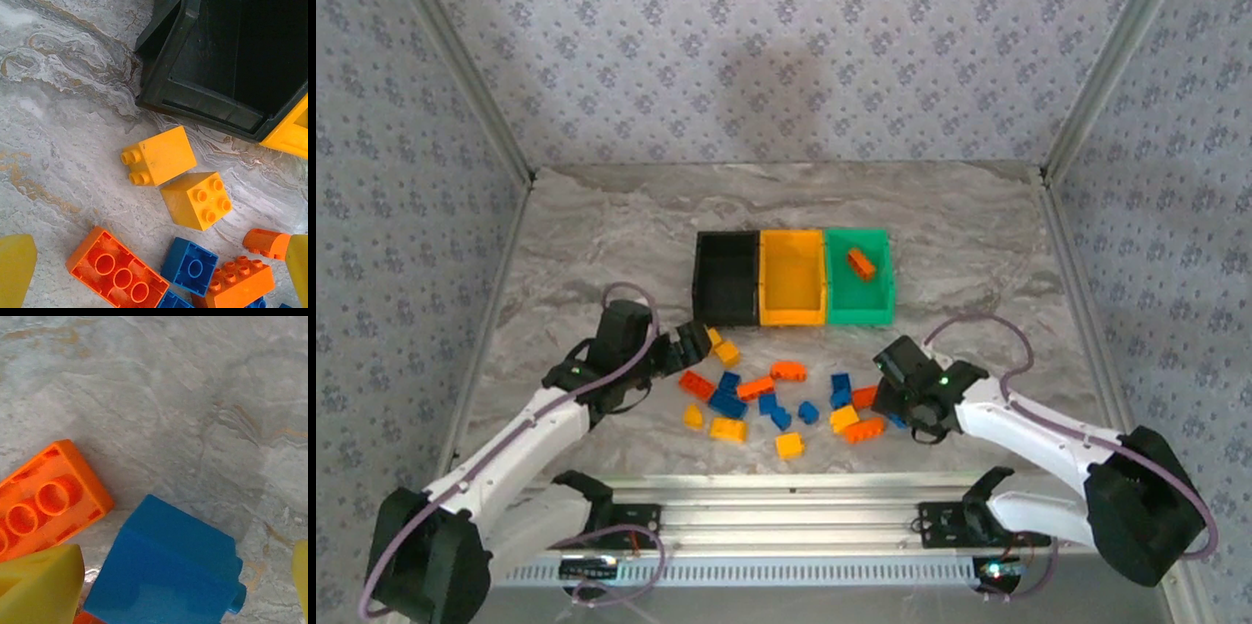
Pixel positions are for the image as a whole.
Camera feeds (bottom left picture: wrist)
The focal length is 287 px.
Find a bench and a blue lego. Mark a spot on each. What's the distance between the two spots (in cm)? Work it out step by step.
Bench: at (243, 382), depth ~ 10.2 cm
Blue lego: at (162, 559), depth ~ 8.4 cm
Offset across the image ~ 6.3 cm
Depth offset = 10.2 - 8.4 = 1.8 cm
Total distance = sqrt(offset across the image**2 + depth offset**2) = sqrt(6.3**2 + 1.8**2) = 6.6 cm
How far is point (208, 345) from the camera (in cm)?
10.2
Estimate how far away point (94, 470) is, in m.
0.114
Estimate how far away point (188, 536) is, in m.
0.096
